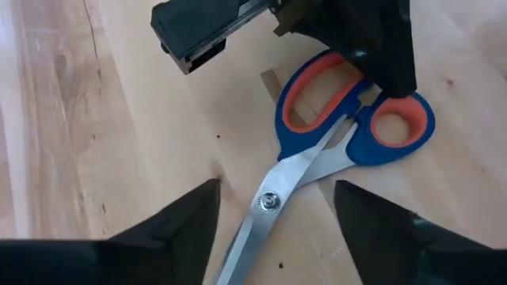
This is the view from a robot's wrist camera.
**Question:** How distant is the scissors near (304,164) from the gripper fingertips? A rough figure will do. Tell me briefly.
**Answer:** 0.04 metres, roughly.

